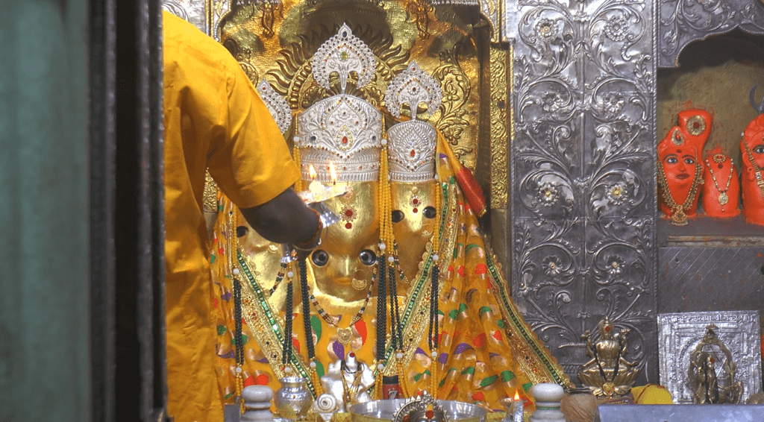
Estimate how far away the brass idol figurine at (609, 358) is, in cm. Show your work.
Edges: (607, 317), (607, 397)
Real size ≈ 34.2 cm
Apparent size = 397 − 317 = 80 px
Focal length ≈ 780 px
Distance = focal length × real size / apparent size = 780 × 34.2 / 80 = 333.5 cm
